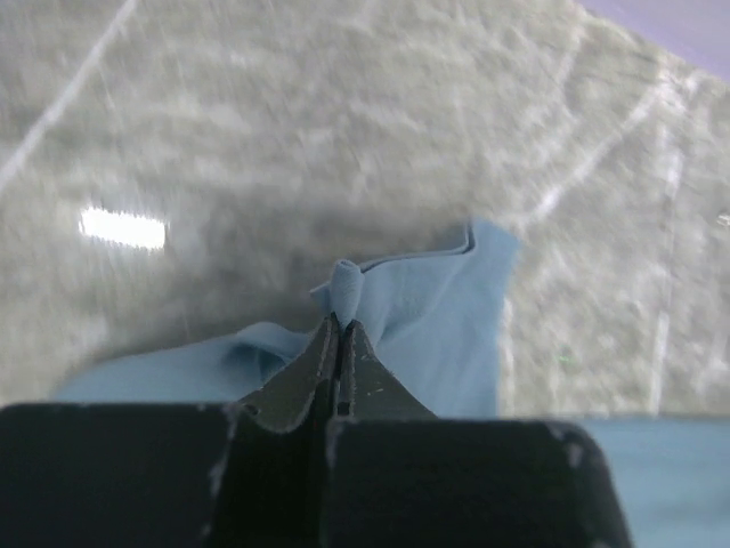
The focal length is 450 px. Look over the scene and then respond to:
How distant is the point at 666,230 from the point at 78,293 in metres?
0.345

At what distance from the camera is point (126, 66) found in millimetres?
184

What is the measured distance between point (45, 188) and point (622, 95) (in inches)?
12.43

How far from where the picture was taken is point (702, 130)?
11.90 inches

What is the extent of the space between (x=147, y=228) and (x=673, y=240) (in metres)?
0.324

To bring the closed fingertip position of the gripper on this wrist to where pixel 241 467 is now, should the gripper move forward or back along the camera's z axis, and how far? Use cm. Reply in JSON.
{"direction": "back", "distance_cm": 11.0}

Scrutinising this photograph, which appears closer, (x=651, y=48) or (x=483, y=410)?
(x=483, y=410)

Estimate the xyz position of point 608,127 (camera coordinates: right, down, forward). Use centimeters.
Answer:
(15.2, -9.3, 27.4)

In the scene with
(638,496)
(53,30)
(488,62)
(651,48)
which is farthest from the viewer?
(638,496)

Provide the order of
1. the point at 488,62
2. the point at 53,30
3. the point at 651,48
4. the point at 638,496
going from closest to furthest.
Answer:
the point at 53,30 → the point at 488,62 → the point at 651,48 → the point at 638,496

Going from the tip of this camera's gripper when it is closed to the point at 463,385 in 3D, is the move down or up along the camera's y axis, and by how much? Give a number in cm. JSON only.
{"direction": "down", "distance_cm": 4.3}

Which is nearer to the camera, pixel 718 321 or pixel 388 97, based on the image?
pixel 388 97

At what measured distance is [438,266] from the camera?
233 millimetres

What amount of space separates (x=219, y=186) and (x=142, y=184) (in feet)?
0.105

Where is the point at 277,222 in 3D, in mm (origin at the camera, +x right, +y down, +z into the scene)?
(-40, -26, 210)

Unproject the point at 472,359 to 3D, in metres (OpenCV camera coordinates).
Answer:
(0.061, 0.046, 0.250)

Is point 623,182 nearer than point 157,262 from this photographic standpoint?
No

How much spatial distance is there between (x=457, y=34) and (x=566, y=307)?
0.170 m

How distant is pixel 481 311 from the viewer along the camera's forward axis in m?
0.249

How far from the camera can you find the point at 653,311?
30.0cm

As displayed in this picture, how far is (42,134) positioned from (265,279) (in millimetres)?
106

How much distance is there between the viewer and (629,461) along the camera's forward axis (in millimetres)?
301

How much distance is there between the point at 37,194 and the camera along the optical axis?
0.582 feet

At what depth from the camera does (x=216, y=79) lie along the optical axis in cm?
19.6

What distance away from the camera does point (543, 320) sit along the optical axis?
0.268 meters

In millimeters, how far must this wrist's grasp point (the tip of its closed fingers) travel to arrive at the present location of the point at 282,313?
73

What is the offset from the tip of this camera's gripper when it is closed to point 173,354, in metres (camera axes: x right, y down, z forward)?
(-0.078, 0.017, 0.047)
